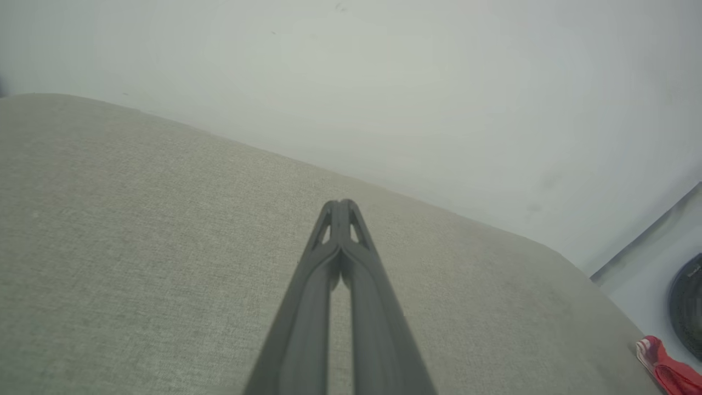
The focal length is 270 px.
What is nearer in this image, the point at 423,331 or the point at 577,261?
the point at 423,331

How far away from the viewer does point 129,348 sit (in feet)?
0.518

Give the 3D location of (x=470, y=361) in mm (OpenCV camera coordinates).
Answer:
(112, 163, 248)

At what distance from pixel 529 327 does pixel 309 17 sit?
614mm

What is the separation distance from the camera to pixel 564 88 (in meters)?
0.635

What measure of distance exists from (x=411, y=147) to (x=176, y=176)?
525 millimetres

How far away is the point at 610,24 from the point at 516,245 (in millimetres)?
544

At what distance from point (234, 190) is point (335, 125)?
0.364 meters

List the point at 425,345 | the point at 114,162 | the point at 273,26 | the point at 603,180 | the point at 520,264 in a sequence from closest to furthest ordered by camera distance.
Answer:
the point at 425,345 → the point at 114,162 → the point at 520,264 → the point at 273,26 → the point at 603,180

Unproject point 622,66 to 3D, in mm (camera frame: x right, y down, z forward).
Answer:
(657, -294, 616)

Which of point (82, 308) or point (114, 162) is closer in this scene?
point (82, 308)

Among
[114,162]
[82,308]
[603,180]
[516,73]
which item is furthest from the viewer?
[603,180]

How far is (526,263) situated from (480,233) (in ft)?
0.294

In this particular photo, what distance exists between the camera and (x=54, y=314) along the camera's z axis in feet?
0.502

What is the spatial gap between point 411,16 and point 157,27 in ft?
1.621

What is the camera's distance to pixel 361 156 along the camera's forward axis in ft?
2.222

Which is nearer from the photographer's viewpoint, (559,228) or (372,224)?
(372,224)

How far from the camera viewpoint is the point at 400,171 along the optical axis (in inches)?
28.02

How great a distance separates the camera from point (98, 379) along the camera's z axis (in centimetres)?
14.0

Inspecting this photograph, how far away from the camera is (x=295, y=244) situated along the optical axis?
0.281m

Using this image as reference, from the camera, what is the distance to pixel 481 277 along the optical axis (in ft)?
1.204

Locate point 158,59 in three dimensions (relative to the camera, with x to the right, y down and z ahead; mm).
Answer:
(-388, -261, 531)

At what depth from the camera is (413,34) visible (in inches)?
21.57
